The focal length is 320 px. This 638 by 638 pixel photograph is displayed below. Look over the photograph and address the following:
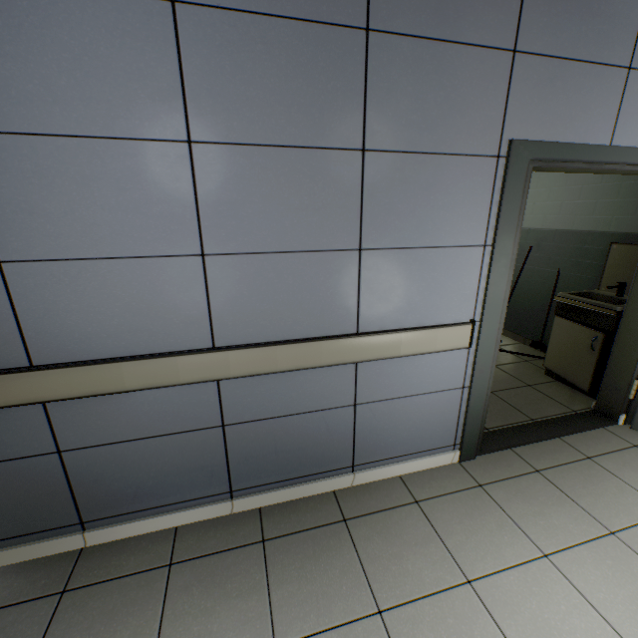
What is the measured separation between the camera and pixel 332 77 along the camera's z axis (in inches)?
57.5

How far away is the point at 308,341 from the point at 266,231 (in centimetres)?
62

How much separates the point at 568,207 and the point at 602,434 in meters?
2.66

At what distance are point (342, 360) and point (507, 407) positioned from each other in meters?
2.22

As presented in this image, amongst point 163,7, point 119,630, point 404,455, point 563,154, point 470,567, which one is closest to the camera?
point 163,7

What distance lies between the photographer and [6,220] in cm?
131

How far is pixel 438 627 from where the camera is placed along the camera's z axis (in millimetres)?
1466

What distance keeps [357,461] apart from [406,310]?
110 cm

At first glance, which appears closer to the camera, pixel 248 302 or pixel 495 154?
pixel 248 302

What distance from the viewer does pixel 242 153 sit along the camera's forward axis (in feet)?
4.78

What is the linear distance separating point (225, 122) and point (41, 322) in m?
1.23

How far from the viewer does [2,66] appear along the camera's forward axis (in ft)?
3.84

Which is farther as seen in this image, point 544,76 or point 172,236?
point 544,76

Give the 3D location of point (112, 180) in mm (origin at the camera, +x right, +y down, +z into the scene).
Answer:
(-883, -589, 1361)

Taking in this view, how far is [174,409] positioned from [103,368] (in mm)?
416

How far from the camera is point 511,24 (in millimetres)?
1597

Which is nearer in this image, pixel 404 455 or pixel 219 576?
pixel 219 576

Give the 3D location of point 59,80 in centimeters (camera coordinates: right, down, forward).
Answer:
(-100, -92, 122)

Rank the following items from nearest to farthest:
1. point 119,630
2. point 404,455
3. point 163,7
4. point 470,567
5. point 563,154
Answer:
point 163,7 < point 119,630 < point 470,567 < point 563,154 < point 404,455

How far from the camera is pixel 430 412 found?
2242mm

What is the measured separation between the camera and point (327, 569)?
1706 millimetres

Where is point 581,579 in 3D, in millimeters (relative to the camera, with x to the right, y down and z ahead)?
(1362, 1352, 1654)

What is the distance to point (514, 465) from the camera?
241cm
